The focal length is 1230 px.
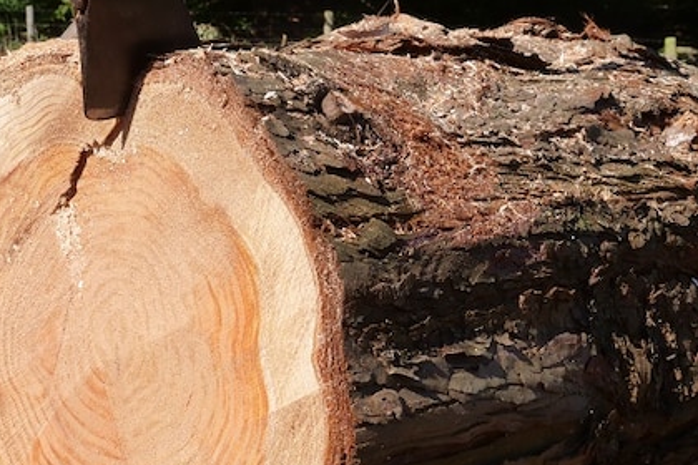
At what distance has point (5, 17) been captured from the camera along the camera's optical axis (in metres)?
15.5

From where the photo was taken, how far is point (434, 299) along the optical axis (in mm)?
1974

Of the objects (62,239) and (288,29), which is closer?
(62,239)

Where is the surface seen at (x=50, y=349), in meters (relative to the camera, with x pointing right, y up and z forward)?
(-0.53, -0.21, 2.19)

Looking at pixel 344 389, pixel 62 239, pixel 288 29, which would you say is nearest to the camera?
pixel 344 389

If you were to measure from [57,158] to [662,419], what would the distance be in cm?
128

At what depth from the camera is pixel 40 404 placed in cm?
220

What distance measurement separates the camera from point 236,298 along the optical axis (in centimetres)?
195

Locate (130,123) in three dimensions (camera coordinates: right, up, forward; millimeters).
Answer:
(-375, 187, 2096)

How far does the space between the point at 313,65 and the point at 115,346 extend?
66 cm

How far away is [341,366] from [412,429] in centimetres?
16

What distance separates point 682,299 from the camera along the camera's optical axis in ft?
8.26

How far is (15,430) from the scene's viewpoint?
7.38 ft

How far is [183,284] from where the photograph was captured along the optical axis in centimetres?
201

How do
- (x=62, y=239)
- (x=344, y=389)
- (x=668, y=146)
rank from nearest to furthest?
(x=344, y=389) < (x=62, y=239) < (x=668, y=146)

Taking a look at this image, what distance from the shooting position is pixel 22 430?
7.33ft

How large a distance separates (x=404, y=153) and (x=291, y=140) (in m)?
0.28

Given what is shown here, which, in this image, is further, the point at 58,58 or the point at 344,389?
the point at 58,58

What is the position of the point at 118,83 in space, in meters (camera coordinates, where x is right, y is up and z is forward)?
(-0.39, 0.25, 2.07)

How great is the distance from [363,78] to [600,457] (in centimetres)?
84

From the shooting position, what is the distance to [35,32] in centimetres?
1444

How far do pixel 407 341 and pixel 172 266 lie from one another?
0.41m
